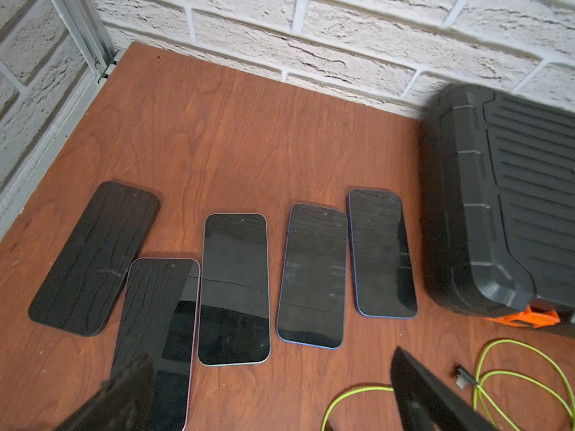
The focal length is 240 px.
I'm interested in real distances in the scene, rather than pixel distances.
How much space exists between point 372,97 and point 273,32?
0.184m

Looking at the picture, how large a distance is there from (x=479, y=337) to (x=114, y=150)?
494 millimetres

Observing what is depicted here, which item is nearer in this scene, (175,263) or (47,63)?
(175,263)

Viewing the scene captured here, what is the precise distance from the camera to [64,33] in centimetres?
30.4

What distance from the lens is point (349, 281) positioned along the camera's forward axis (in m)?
0.285

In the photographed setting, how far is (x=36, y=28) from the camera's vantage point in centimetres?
27.2

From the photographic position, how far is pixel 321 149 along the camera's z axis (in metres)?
0.362

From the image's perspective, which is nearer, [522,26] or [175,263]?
[175,263]

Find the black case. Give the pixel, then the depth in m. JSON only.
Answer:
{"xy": [517, 209], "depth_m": 0.269}

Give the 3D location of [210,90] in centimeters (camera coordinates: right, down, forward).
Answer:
(-12.1, -18.2, 37.6)

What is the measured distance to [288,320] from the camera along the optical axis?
0.824 feet

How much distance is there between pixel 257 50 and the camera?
38.6cm

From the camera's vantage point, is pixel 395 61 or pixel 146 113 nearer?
pixel 146 113

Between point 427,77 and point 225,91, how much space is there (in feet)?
1.018

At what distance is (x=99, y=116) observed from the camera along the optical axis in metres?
0.328

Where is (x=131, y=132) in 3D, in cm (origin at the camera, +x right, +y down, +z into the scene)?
(-21.6, -10.7, 32.3)

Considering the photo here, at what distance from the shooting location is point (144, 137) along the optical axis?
32.2 cm

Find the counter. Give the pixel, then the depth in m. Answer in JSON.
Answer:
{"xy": [233, 130], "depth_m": 0.350}

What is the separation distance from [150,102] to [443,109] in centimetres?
42.1
